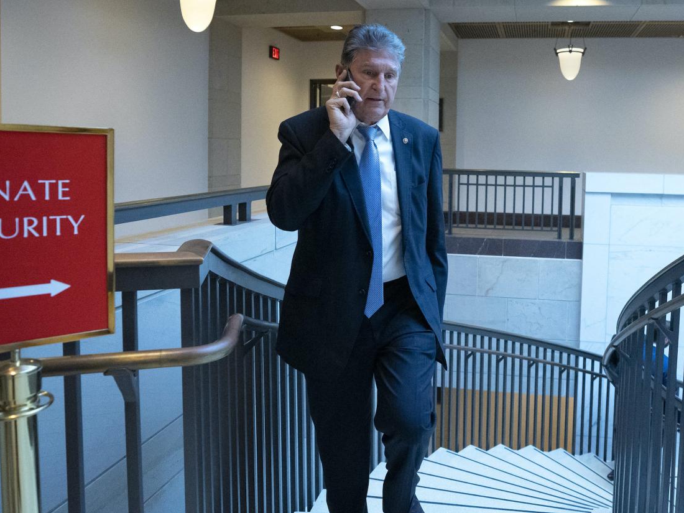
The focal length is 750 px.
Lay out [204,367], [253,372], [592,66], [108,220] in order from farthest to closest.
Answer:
[592,66] → [253,372] → [204,367] → [108,220]

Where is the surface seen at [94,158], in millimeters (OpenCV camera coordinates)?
(-395, -157, 1201)

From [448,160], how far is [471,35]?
7.76 ft

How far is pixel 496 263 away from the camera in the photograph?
1000cm

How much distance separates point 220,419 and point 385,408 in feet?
1.49

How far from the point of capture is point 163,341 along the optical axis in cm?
309

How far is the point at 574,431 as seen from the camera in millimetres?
7421

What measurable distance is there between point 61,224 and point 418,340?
119 cm

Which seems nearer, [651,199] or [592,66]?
[651,199]

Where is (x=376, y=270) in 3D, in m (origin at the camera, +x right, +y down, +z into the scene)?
(0.10, 0.04, 2.08)

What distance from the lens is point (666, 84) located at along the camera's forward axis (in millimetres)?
13268

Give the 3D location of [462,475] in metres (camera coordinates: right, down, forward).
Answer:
(0.70, 1.26, 4.33)

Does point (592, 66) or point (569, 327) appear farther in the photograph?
point (592, 66)

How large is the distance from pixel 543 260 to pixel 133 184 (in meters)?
5.23

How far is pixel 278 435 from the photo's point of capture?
2.70 meters

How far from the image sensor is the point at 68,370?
131cm

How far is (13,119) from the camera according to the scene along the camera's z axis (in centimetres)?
662

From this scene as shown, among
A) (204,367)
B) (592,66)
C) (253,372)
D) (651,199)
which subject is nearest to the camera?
(204,367)

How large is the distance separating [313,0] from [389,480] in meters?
9.06

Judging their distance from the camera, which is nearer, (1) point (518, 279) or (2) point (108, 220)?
(2) point (108, 220)

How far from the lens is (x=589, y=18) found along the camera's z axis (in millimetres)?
10503

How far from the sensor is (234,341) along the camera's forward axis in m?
1.58

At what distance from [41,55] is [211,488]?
6.07 metres
